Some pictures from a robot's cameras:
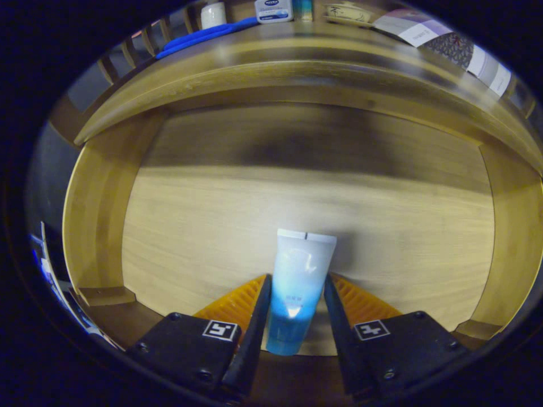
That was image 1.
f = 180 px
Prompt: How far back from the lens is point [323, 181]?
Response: 154 mm

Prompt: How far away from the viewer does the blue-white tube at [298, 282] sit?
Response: 108 mm

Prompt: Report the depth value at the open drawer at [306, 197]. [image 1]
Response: 153 mm

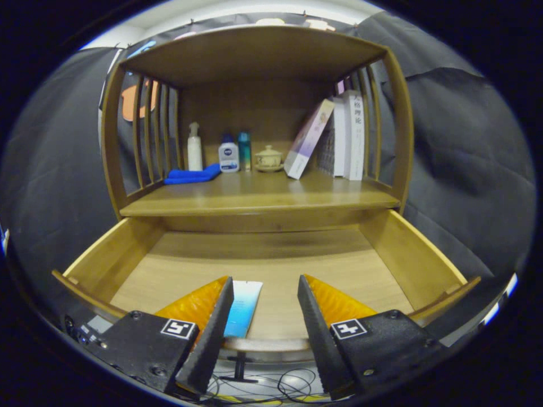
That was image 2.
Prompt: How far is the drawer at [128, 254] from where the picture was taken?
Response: 247 mm

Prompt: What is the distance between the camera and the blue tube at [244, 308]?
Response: 199 mm

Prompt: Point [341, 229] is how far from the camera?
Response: 400 mm

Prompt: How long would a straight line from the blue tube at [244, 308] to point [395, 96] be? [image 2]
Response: 477 mm

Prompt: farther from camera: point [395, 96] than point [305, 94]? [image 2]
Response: No

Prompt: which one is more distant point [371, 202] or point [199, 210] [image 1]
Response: Point [199, 210]

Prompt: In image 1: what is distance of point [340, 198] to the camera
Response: 147 mm

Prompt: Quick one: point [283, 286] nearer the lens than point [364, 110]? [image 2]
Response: Yes

